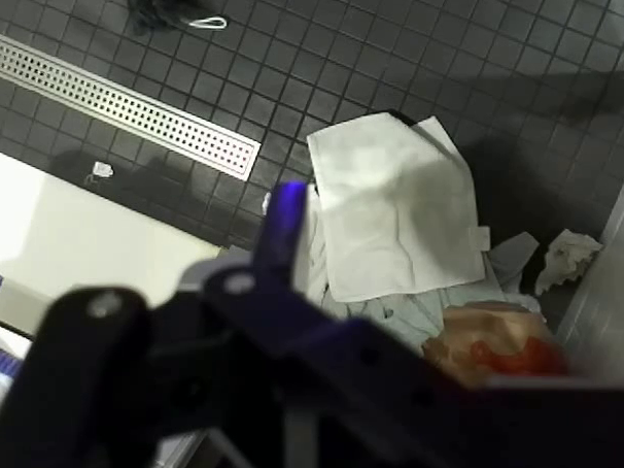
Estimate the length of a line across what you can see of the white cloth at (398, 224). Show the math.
True size ≈ 30.6 cm
Endpoints: (383, 114), (408, 292)
Size in the image = √((408 - 383)² + (292 - 114)²) = 180 px
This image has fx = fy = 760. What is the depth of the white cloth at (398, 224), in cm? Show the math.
Depth = focal length × true size / size in the image = 760 × 30.6 / 180 = 129.2 cm
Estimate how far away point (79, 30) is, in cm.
137.8
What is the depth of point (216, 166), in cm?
137.2
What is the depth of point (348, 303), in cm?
125.5
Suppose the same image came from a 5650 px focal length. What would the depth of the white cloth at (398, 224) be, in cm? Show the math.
Depth = focal length × true size / size in the image = 5650 × 30.6 / 180 = 960.5 cm
